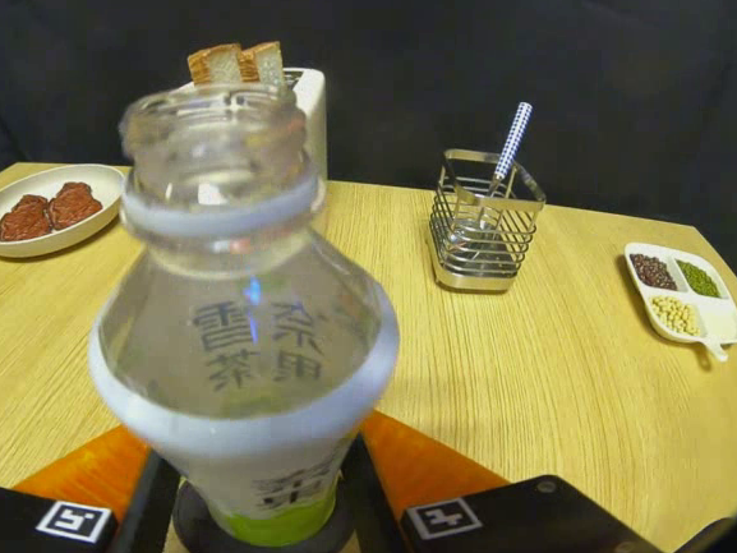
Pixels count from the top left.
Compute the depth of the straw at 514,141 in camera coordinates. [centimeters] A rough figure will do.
34
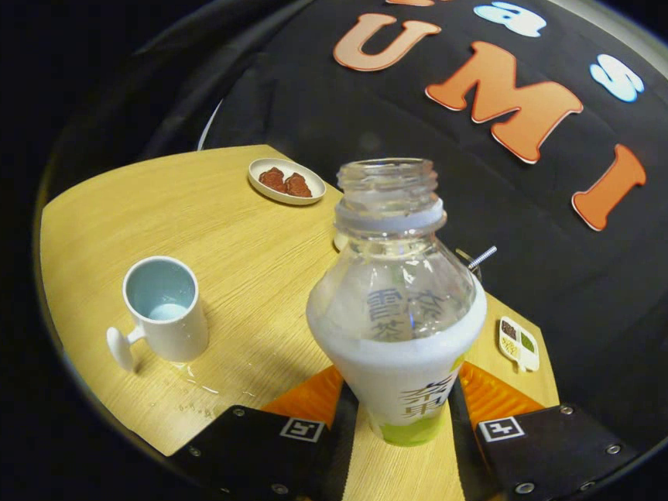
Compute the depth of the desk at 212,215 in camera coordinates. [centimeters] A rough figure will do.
44
